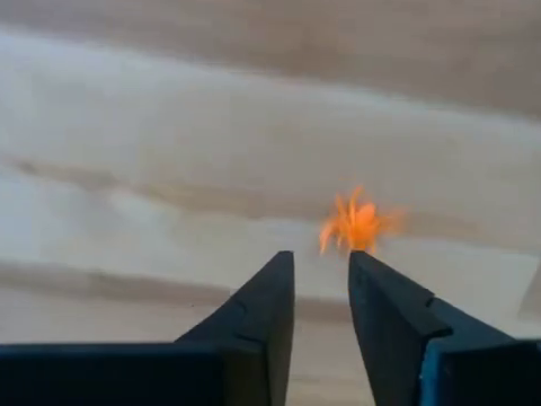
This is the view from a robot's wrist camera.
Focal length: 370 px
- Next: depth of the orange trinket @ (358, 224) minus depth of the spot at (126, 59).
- The orange trinket @ (358, 224) sits 2 cm further back.
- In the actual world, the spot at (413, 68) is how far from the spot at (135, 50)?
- I'd say 10 cm.
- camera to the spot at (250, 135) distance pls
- Approximately 14 cm.
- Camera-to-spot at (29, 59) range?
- Estimated at 13 cm.
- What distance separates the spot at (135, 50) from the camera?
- Estimated at 13 cm.
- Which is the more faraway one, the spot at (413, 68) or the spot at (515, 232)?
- The spot at (515, 232) is the farther one.
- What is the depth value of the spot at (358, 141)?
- It's about 14 cm away.
